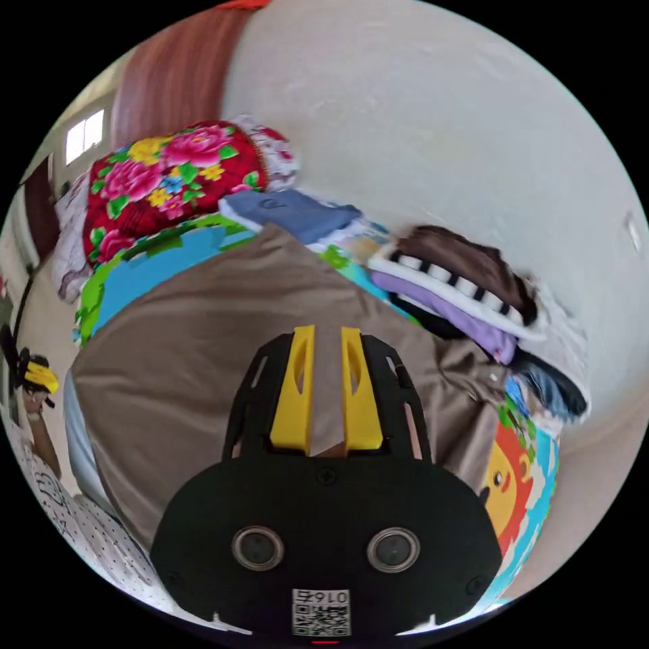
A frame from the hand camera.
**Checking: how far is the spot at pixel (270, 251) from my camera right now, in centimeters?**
40.9cm

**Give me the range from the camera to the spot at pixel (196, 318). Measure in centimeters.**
28.1cm

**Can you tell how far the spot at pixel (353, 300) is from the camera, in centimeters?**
37.7cm

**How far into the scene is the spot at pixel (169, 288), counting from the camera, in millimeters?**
297mm

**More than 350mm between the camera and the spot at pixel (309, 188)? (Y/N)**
Y

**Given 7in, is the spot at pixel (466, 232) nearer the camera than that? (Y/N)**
N

